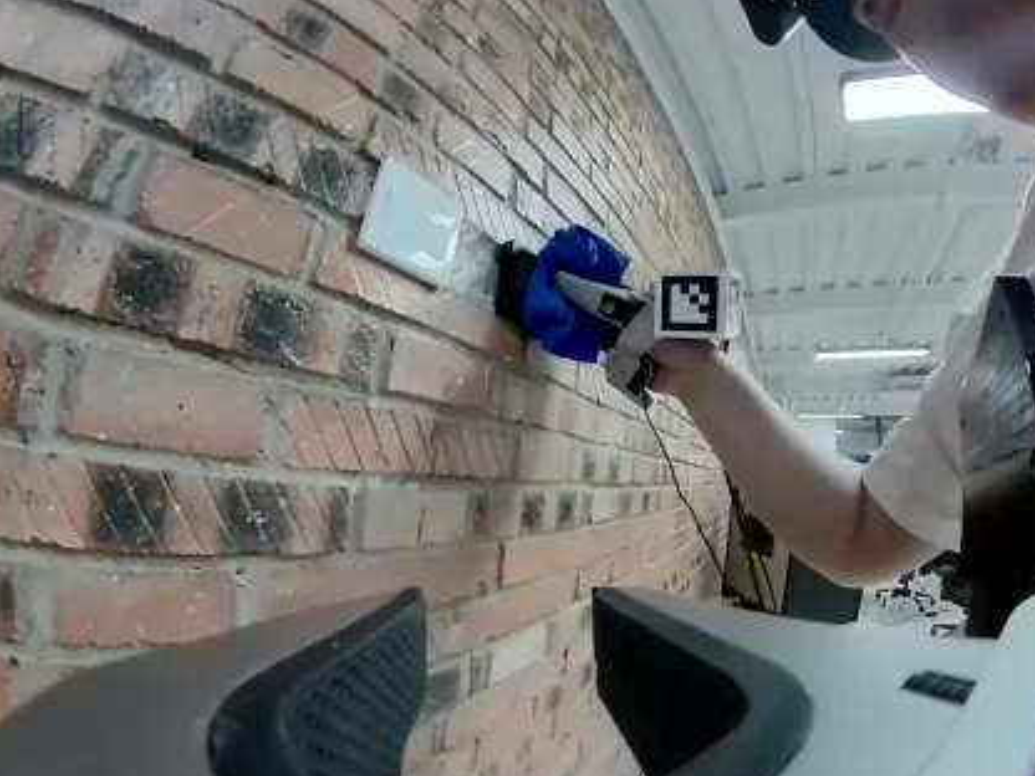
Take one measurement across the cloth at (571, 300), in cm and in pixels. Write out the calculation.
Physical size ≈ 13.9 cm
Opposite edges: (553, 354), (594, 234)
Apparent size = sqrt((594 - 553)^2 + (354 - 234)^2) = 127 px
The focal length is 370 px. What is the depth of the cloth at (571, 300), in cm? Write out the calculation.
Distance = focal length * physical size / apparent size = 370 * 13.9 / 127 = 40.5 cm
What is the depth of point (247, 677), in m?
0.056
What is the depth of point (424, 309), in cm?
31.0
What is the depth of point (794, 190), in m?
1.632
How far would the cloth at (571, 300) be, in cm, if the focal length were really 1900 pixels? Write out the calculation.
Distance = focal length * physical size / apparent size = 1900 * 13.9 / 127 = 208.0 cm
